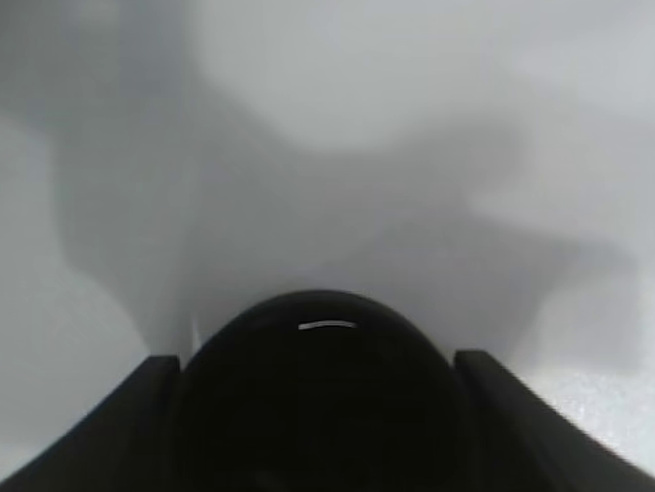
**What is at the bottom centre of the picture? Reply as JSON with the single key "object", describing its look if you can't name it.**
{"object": "black rounded object with a shiny highlight"}

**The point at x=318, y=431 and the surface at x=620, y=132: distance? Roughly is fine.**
8 centimetres

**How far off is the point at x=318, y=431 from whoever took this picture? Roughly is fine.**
12 centimetres

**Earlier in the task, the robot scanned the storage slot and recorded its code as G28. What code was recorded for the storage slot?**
The storage slot's code was recorded as G28.

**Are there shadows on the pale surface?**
Yes, there are.

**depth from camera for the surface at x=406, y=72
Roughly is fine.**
12 centimetres

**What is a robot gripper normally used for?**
It is used to grasp and hold things so they can be moved.

